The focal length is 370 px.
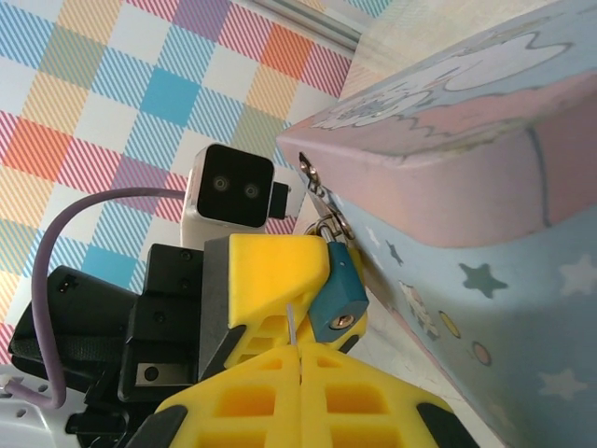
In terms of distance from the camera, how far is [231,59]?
704mm

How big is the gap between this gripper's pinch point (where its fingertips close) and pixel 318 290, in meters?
0.034

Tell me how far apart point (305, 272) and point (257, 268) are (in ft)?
0.056

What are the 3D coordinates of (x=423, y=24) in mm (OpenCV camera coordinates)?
(151, -234, 424)

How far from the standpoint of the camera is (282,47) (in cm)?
72.7

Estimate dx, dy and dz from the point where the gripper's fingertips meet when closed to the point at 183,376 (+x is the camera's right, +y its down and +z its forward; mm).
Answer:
(-51, 32, 70)

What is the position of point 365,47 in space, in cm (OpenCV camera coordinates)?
(12.4, -31.1, 63.7)

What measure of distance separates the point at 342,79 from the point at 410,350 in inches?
25.21

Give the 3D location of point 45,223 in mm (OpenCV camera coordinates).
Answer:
(-436, -3, 637)

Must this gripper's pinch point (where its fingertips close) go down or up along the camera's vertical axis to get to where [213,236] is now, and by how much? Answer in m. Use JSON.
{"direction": "up", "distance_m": 0.029}

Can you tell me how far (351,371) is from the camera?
0.075 metres

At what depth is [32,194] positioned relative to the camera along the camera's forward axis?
0.630m

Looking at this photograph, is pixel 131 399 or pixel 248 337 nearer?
pixel 248 337

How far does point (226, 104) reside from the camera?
2.315ft

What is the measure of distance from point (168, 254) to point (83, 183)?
0.578 meters

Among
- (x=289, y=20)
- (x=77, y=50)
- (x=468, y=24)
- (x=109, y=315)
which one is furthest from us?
(x=289, y=20)

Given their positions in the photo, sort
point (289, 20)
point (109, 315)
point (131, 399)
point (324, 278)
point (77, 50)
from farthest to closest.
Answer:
point (289, 20) → point (77, 50) → point (109, 315) → point (131, 399) → point (324, 278)

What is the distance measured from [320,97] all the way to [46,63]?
498 millimetres

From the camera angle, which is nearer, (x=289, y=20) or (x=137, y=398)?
(x=137, y=398)

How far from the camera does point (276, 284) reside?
0.122m

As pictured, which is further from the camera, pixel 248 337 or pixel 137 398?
pixel 137 398

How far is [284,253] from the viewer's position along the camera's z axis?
0.126 metres

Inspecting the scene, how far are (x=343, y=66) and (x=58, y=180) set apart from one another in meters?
0.589

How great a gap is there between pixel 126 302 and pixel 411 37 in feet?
1.427

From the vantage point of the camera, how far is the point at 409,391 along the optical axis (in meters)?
0.067

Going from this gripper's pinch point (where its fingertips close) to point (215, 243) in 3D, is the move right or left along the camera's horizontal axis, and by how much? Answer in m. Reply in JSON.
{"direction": "left", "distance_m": 0.034}

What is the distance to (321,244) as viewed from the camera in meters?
0.124
